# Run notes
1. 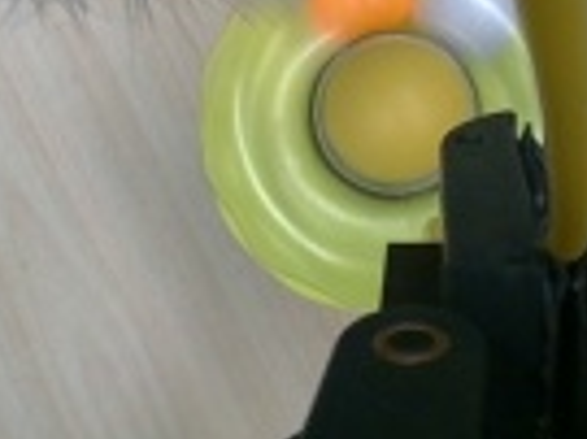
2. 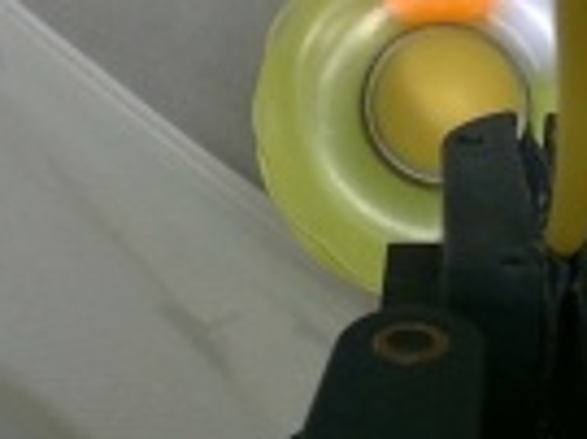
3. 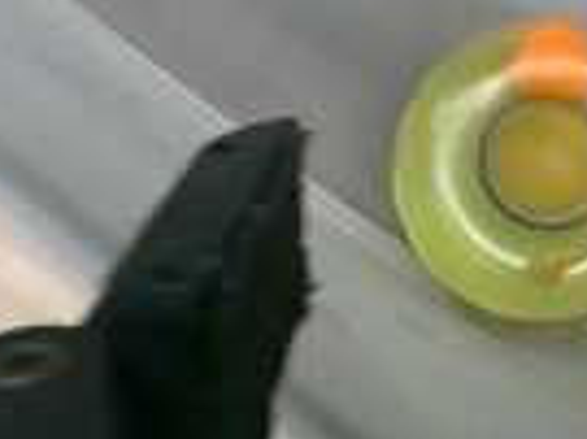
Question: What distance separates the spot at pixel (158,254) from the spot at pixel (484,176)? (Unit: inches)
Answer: 7.7 in

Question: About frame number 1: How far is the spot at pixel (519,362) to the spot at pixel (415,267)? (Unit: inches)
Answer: 0.8 in

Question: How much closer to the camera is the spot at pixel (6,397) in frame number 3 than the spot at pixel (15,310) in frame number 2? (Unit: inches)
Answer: 2.7 in

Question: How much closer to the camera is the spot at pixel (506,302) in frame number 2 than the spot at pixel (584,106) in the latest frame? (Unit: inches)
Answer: 6.8 in

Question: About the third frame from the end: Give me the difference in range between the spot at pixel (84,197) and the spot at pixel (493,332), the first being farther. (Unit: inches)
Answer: 8.3 in

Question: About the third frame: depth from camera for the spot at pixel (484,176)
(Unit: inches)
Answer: 10.4 in

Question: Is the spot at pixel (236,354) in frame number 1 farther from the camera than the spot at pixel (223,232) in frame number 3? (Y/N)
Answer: Y

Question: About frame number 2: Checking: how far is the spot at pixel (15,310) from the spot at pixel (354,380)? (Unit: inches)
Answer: 3.2 in

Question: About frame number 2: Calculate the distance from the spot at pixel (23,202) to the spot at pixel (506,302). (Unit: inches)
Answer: 4.6 in

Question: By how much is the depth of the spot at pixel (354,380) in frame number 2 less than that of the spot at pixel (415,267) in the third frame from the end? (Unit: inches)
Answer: 1.1 in

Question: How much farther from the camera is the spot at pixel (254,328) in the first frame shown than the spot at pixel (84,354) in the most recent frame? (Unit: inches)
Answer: 8.8 in

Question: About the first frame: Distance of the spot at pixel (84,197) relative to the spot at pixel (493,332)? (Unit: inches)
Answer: 8.9 in

